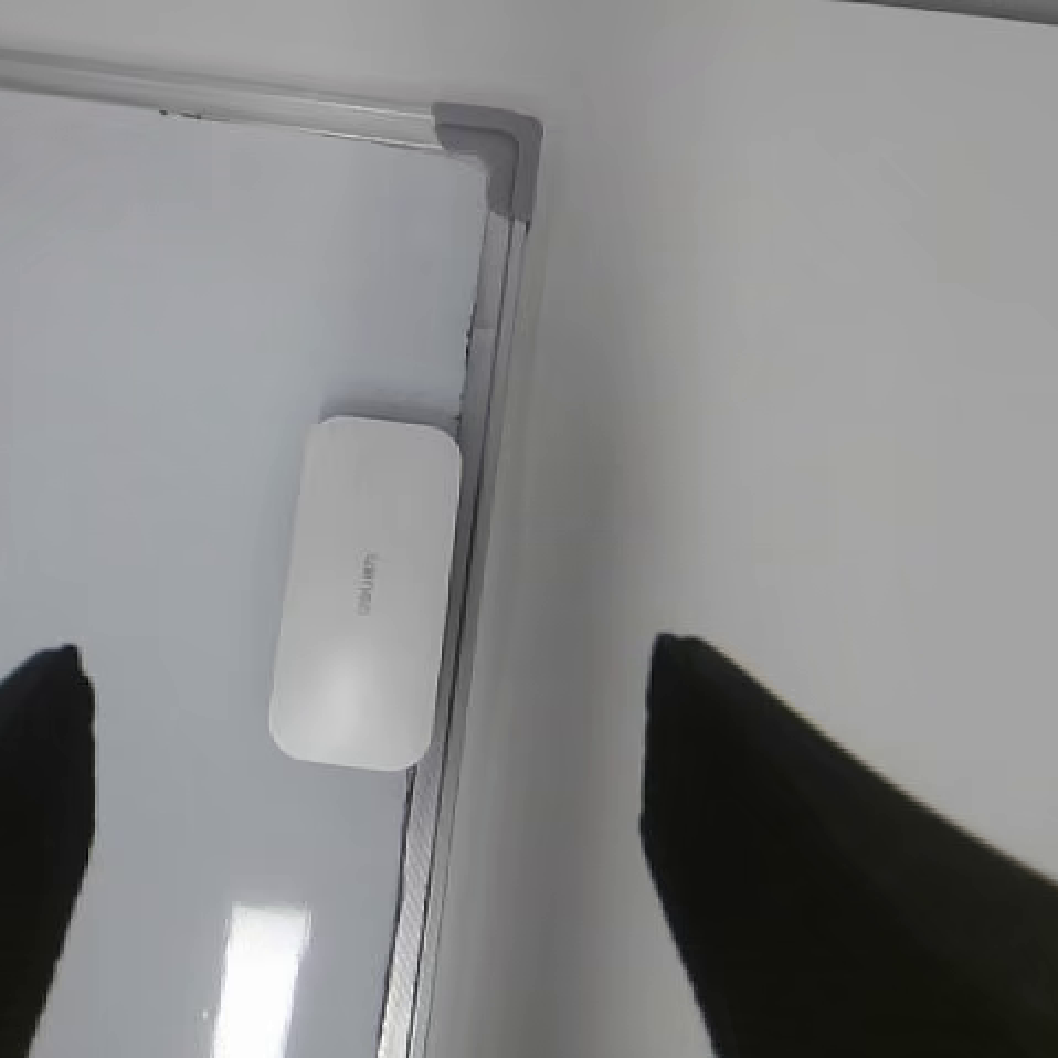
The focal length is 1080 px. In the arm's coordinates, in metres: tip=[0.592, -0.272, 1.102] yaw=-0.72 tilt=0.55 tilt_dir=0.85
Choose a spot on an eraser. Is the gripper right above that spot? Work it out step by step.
Eraser: at (367, 590)
Going straight down, the gripper lands at: (353, 651)
Gap right in the picture ≈ 0.005 m
Gap up in the picture ≈ 0.023 m
Picture right, in the arm's axes = (cos(yaw), sin(yaw)) = (cos(-0.72), sin(-0.72)) = (0.752, -0.659)
Picture up, in the arm's axes = (-sin(yaw), cos(yaw)) = (0.659, 0.752)
Move = gap right × picture right + gap up × picture up = 0.005 × (0.752, -0.659) + 0.023 × (0.659, 0.752) = (0.019, 0.014) m
New position = tip + move = (0.592, -0.272) + (0.019, 0.014) = (0.611, -0.258) m
Length of the move = √(0.019² + 0.014²) = 0.024 m
Lined up (within 0.02 m)? 0.024 ≥ 0.02, so no
